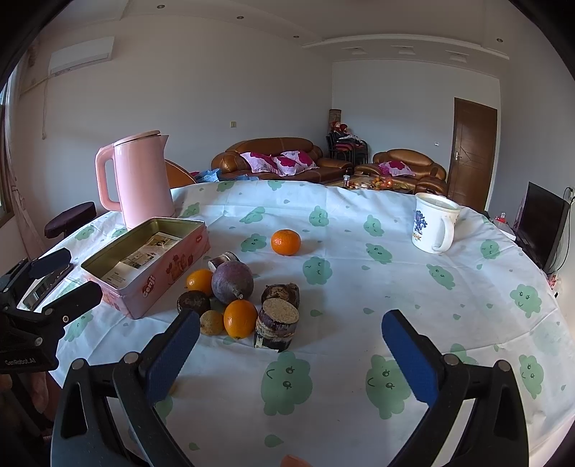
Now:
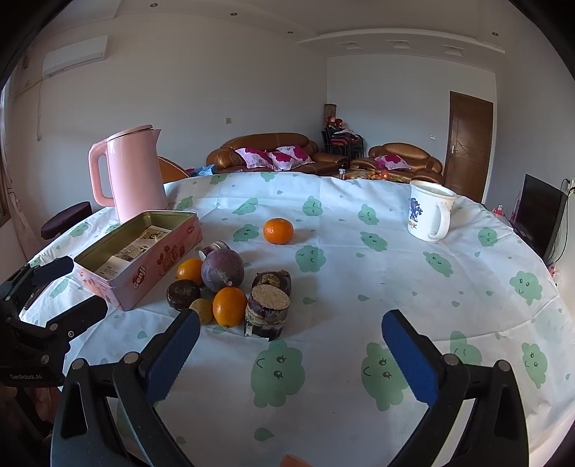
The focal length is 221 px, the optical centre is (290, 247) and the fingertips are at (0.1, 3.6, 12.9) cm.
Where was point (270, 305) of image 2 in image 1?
[280, 319]
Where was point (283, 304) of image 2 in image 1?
[292, 318]
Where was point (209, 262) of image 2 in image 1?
[220, 275]
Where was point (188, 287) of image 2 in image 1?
[199, 298]
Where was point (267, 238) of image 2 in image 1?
[274, 249]
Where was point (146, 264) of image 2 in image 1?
[155, 274]
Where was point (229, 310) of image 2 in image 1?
[239, 322]
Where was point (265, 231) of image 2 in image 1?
[273, 243]
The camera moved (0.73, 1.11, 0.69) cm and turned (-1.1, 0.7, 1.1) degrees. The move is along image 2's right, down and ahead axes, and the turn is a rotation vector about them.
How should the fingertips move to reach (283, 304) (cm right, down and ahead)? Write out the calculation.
In image 1: (292, 318)
Lens distortion: small
With the camera's turn undone = (292, 318) rotated by (1.1, -0.7, -1.1) degrees = (291, 313)
Disparity in y = 313 - 304 = 9 px, too small to triangulate
Estimated depth ≈ 19.2 cm
Right of the camera = (x - centre x) · depth / focal length = (283 - 290) · 19.2 / 221 = -0.6 cm
Down from the camera = (y - centre y) · depth / focal length = (304 - 247) · 19.2 / 221 = 5.0 cm
From the fingertips = (right, down, depth) - fingertips = (-0.6, 5.0, 19.2) - (0.1, 3.6, 12.9) = (-0.7, 1.4, 6.3) cm
Would closing now pinch that exact spot? no
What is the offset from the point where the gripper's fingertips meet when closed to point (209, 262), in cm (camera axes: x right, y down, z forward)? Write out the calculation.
In image 1: (220, 275)
Lens distortion: small
With the camera's turn undone = (220, 275) rotated by (1.1, -0.7, -1.1) degrees = (218, 272)
Disparity in y = 272 - 262 = 10 px
Pixels from centre = 272 - 247 = 25 px
Depth = (focal length · move down - pixels from centre · move ahead) / disparity = (221 · 1.11 - 25 · 0.69) / 10 = (245.31 - 17.25) / 10 = 228.06 / 10 = 22.8 cm
Right of the camera ≈ -8.8 cm
Down from the camera ≈ 1.7 cm
From the fingertips = (right, down, depth) - fingertips = (-8.8, 1.7, 22.8) - (0.1, 3.6, 12.9) = (-8.9, -1.9, 9.9) cm
Would closing now pinch that exact spot? no
